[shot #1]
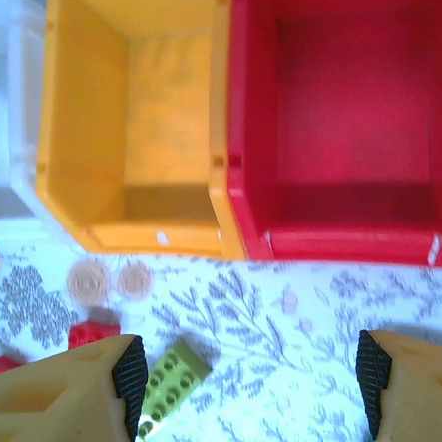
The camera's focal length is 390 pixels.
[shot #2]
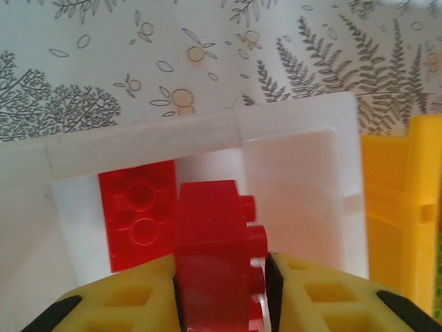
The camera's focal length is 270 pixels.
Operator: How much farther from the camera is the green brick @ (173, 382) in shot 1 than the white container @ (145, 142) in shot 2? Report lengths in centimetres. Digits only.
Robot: 19.7
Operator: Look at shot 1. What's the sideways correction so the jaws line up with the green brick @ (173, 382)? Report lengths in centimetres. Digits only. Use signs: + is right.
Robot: -5.0
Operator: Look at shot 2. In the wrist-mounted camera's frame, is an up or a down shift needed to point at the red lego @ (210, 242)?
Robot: up
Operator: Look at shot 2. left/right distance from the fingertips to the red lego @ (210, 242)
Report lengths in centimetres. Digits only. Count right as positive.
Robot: -0.5
